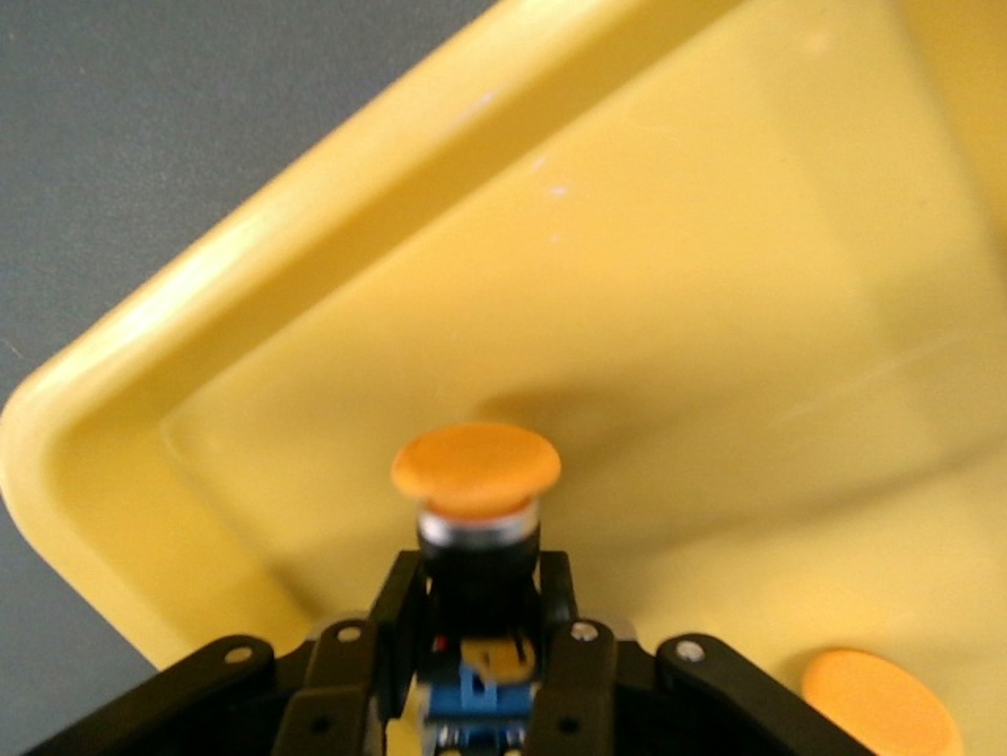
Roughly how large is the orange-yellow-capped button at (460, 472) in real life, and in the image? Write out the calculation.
Actual span ≈ 3.8 cm
Endpoints: (392, 472), (559, 472)
Apparent span = 559 - 392 = 167 px
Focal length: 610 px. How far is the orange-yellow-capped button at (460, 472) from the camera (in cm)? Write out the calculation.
Depth = focal length × actual span / apparent span = 610 × 3.8 / 167 = 13.9 cm
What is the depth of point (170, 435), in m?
0.174
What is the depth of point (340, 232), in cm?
13.2
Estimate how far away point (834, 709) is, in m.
0.175
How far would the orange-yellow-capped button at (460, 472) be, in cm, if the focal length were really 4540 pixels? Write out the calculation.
Depth = focal length × actual span / apparent span = 4540 × 3.8 / 167 = 103.3 cm
